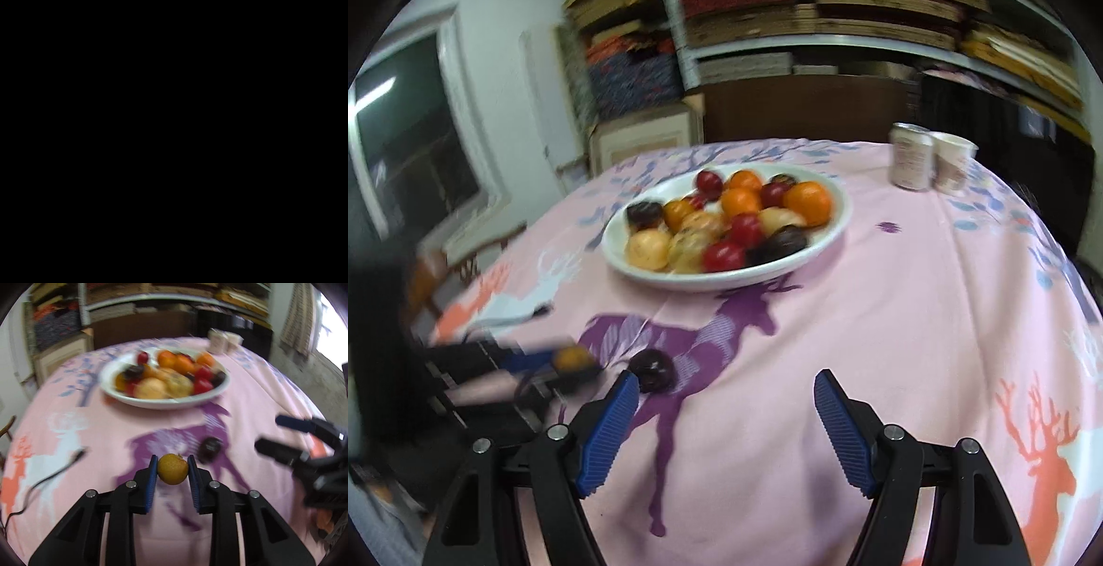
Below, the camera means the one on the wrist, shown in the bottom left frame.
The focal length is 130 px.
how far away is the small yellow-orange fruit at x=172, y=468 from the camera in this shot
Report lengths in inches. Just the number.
4.2
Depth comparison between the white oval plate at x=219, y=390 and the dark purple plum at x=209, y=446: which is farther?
white oval plate
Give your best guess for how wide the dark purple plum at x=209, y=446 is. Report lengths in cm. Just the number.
2.3
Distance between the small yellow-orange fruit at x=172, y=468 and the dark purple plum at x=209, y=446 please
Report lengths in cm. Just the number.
5.4
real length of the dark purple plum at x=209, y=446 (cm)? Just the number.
3.4
